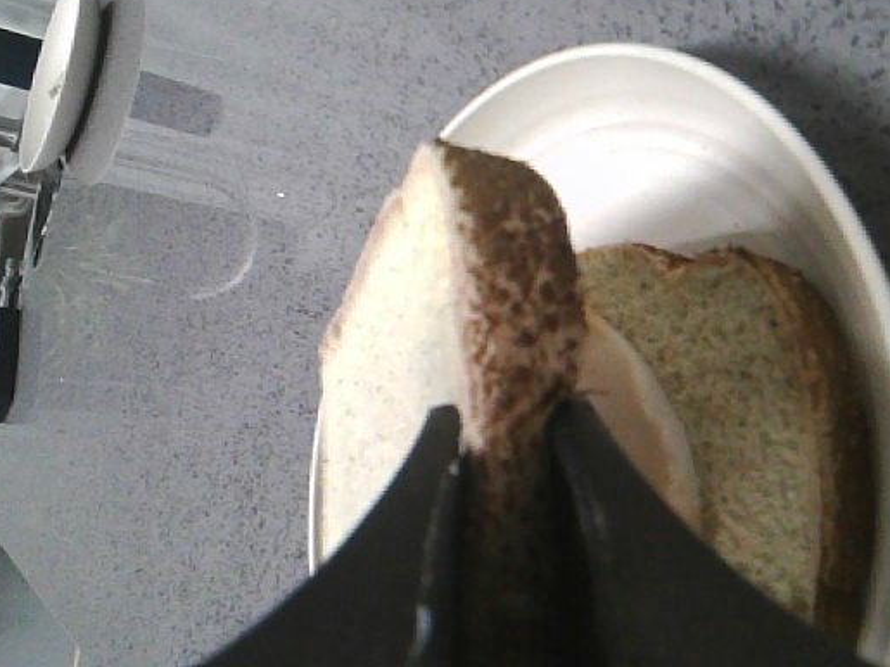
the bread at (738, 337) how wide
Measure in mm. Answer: Something like 31 mm.
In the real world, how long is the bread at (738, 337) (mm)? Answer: Around 66 mm long.
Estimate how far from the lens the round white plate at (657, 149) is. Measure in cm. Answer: About 19 cm.
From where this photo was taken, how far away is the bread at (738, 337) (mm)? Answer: I'd say 151 mm.
